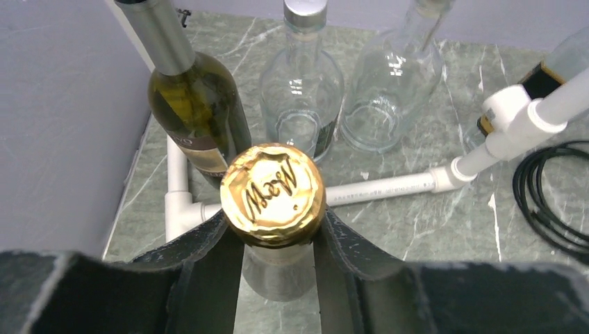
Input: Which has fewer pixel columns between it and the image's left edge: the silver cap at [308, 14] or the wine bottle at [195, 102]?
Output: The wine bottle
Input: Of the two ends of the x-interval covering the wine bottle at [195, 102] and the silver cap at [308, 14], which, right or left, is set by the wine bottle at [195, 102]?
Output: Left
